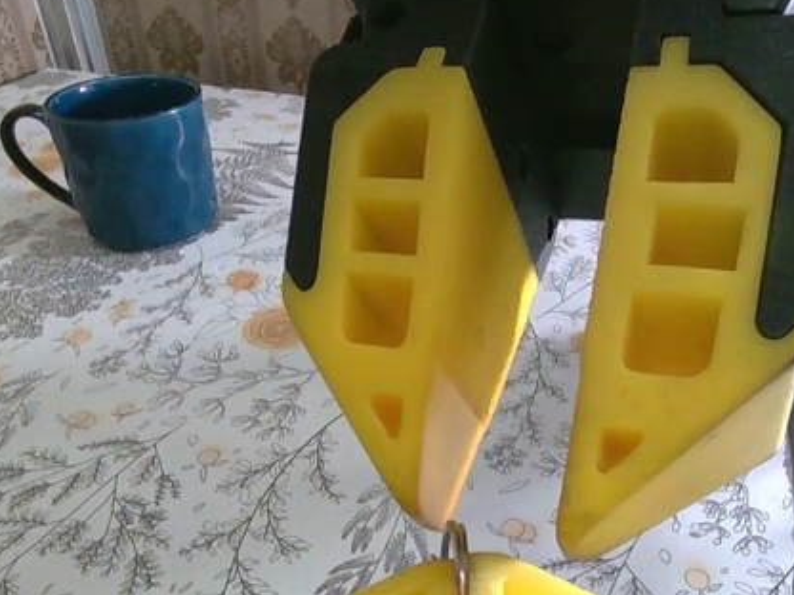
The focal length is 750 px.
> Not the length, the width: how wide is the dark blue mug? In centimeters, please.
It measures about 11.5 centimetres.
